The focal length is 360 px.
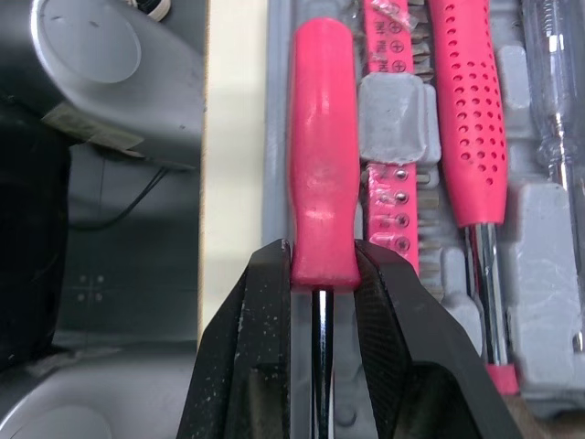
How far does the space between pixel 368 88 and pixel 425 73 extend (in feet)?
0.076

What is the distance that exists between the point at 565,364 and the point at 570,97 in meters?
0.089

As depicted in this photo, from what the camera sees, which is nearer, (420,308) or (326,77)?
(420,308)

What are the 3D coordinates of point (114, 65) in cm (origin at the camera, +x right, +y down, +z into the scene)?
(-11.0, -9.7, 21.8)

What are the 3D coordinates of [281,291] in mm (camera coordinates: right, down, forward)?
(-2, 14, 71)

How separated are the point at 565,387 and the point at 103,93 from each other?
0.848 feet

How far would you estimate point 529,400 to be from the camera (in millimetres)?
110

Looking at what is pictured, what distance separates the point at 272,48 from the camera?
0.131 m

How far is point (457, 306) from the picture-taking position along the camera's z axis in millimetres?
111

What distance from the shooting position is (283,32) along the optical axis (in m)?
0.132

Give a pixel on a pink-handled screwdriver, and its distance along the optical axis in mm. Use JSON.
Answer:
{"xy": [322, 165], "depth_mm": 99}

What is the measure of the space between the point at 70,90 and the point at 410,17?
0.184 m

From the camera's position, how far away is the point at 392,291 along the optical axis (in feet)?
0.230

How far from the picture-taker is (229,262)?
0.132 m

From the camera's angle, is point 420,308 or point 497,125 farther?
point 497,125

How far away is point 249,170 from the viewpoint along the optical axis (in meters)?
0.137

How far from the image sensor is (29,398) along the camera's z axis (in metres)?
0.174

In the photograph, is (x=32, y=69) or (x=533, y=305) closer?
(x=533, y=305)
